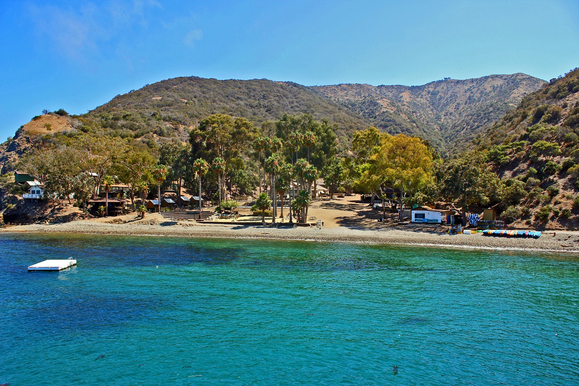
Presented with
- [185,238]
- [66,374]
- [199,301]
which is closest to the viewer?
[66,374]

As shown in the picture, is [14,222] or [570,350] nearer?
[570,350]

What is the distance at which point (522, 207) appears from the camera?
139 feet

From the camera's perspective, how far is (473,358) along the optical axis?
14367 mm

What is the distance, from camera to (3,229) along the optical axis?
49.5m

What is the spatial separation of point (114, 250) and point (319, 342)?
27.6 m

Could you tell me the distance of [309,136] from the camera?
5909 cm

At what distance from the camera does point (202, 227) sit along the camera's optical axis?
4878 cm

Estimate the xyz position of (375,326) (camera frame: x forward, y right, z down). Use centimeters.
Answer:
(1727, 413, 643)

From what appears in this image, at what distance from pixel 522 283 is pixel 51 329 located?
1090 inches

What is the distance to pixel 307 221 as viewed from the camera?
5081cm

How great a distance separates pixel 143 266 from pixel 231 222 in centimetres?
2177

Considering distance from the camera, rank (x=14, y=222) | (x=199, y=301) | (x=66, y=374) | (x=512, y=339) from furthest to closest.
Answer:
(x=14, y=222), (x=199, y=301), (x=512, y=339), (x=66, y=374)

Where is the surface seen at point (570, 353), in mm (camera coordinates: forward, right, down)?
(14727, 11498, 6583)

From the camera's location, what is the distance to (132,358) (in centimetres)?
1412

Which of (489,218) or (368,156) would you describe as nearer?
(489,218)

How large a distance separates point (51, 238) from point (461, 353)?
45.3 metres

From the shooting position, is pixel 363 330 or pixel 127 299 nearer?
pixel 363 330

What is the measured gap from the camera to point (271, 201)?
5381cm

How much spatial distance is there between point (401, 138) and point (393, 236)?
1490cm

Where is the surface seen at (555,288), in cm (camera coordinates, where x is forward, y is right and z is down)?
(2272, 1680, 606)

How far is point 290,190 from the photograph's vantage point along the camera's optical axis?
55.3 m

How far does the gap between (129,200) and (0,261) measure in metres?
32.7
